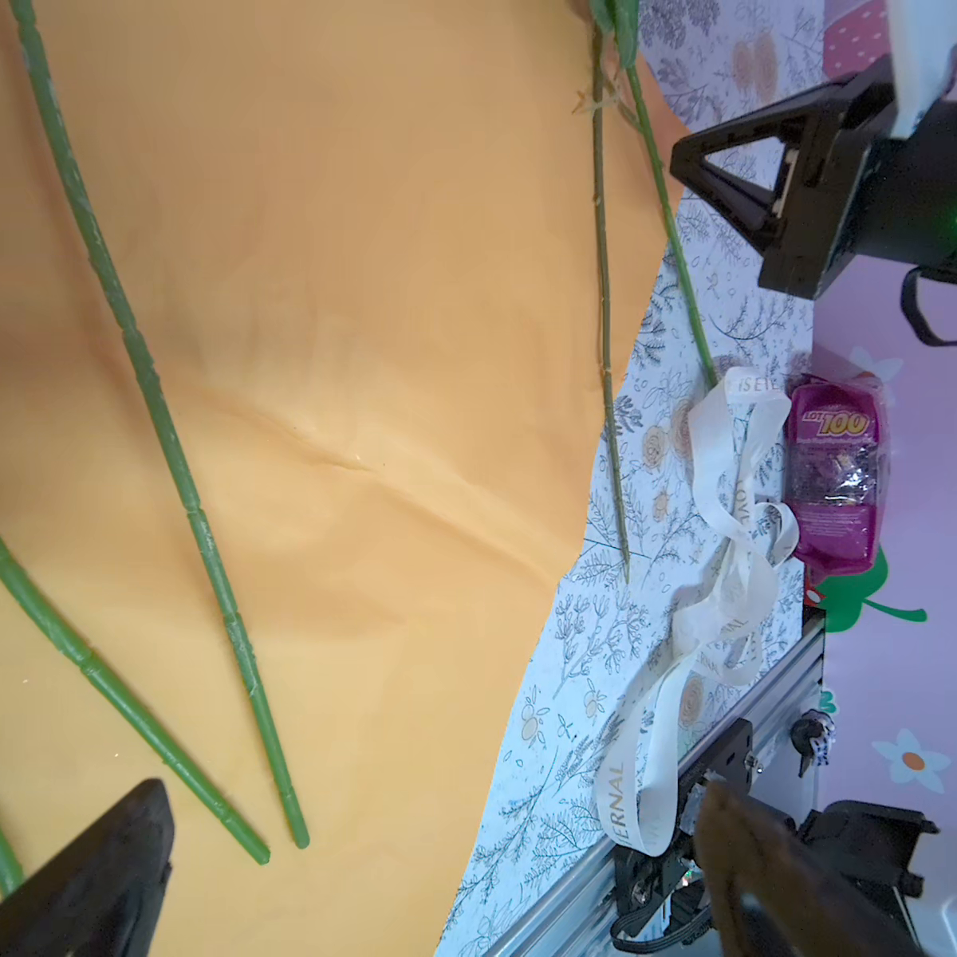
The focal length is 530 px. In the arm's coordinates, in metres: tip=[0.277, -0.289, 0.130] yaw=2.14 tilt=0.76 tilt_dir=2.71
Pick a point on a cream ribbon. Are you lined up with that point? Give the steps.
Cream ribbon: at (747, 586)
Going straight down, the gripper lands at: (220, 633)
Gap right in the image ≈ 0.393 m
Gap up in the image ≈ -0.040 m (as if seen from straight overhead; perspective puts the point's pixel above the landing spot)
Image right, in the arm's axes = (cos(yaw), sin(yaw)) = (cos(2.14), sin(2.14)) = (-0.539, 0.842)
Image up, in the arm's axes = (-sin(yaw), cos(yaw)) = (-0.842, -0.539)
Move = gap right × image right + gap up × image up = 0.393 × (-0.539, 0.842) + (-0.040) × (-0.842, -0.539) = (-0.178, 0.352) m
Target = tip + move = (0.277, -0.289) + (-0.178, 0.352) = (0.099, 0.063) m
Distance to move = √((-0.178)² + 0.352²) = 0.394 m
Lined up (within 0.02 m)? 0.394 ≥ 0.02, so no
